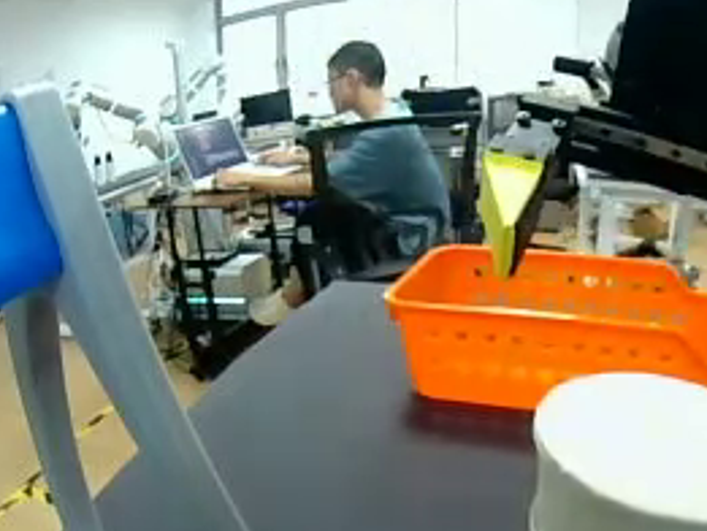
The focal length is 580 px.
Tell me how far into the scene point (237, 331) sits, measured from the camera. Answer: It's roughly 255.4 cm from the lens.
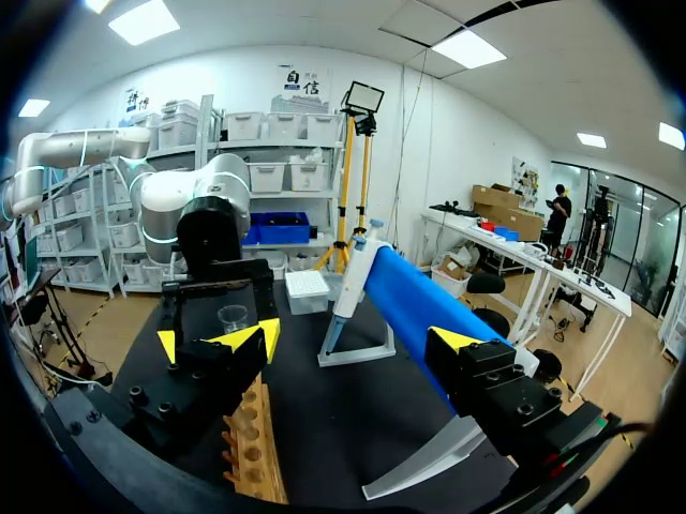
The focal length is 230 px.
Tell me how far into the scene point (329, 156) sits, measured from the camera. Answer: It's roughly 211.7 cm from the lens.
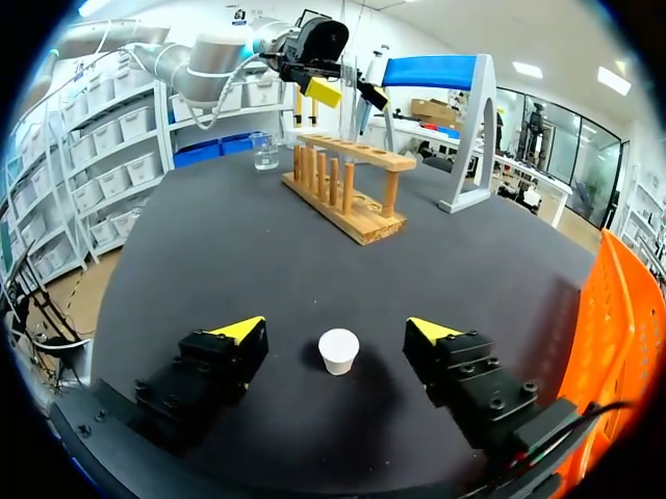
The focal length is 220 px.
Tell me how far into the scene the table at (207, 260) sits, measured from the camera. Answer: It's roughly 20.0 cm from the lens.
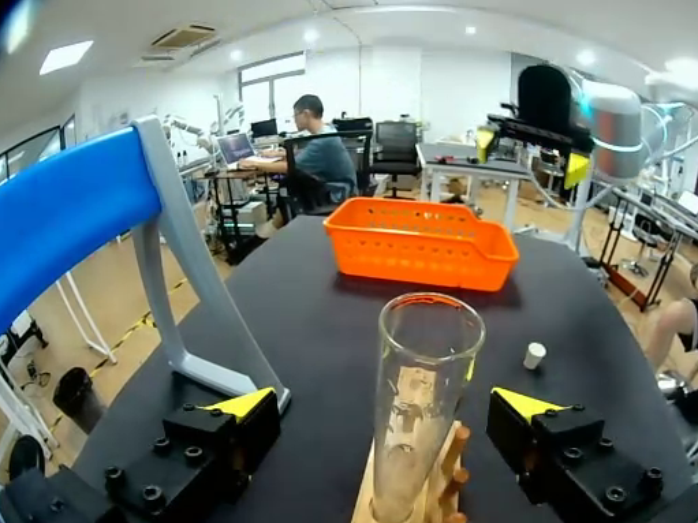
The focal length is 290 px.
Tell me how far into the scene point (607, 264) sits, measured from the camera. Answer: It's roughly 173.3 cm from the lens.
